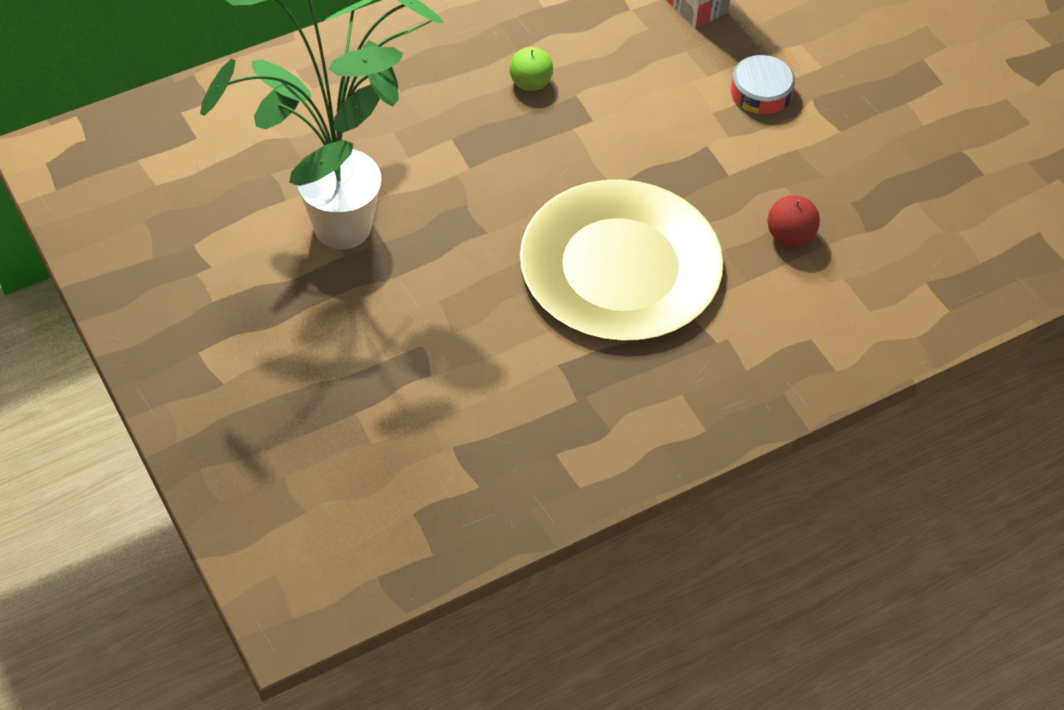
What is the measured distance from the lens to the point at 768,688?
2.809 m

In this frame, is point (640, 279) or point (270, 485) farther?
point (640, 279)

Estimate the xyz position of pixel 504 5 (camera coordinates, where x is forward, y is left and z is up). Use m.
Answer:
(2.675, 0.040, 0.496)

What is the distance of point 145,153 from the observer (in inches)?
98.27

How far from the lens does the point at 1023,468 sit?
304.7cm

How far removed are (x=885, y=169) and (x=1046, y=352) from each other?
80.7cm

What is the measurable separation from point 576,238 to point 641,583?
2.291 ft

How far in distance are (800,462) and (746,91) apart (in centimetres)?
73.7

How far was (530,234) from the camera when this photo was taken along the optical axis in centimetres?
241.7

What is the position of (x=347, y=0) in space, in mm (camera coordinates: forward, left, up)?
(3053, 298, 574)

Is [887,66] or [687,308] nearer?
[687,308]

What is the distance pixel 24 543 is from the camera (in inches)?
114.56

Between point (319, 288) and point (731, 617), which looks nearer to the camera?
point (319, 288)

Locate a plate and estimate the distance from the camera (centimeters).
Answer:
[622, 259], 241.4 centimeters

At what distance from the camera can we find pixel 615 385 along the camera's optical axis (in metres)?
2.307

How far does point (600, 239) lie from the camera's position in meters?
2.432

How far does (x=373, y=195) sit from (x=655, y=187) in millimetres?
379

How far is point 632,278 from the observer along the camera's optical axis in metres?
2.398
